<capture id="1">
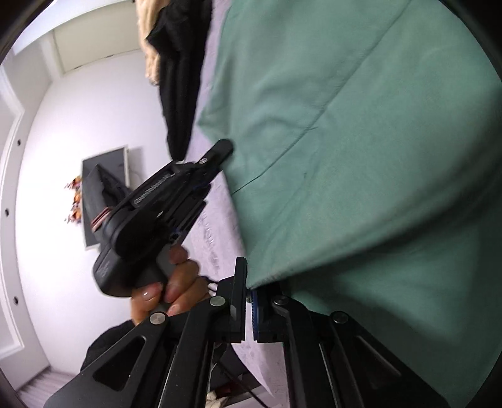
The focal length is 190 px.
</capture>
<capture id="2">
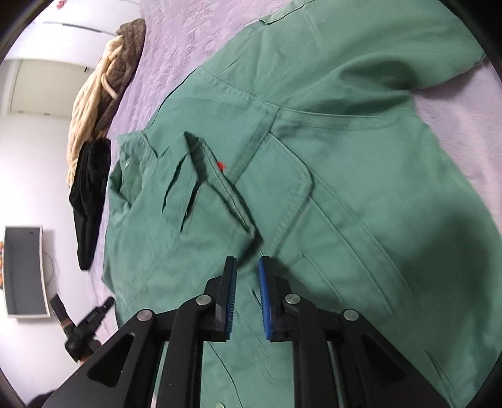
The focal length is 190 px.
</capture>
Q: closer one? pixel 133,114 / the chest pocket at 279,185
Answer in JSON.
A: {"answer": "chest pocket at 279,185"}
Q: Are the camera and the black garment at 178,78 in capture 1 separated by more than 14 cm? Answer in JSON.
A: {"answer": true}
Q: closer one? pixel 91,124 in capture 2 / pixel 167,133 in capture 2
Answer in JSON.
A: {"answer": "pixel 167,133 in capture 2"}
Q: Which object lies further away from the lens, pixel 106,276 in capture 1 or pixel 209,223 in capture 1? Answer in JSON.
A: {"answer": "pixel 209,223 in capture 1"}
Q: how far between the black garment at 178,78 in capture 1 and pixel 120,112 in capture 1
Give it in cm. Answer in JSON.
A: {"answer_cm": 172.9}
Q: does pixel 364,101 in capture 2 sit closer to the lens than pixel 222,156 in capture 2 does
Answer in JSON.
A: {"answer": true}
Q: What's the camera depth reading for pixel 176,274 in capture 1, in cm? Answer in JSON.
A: {"answer_cm": 15.6}
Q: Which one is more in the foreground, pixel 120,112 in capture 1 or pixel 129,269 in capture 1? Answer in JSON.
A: {"answer": "pixel 129,269 in capture 1"}
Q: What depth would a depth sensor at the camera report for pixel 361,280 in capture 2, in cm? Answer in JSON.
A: {"answer_cm": 9.5}
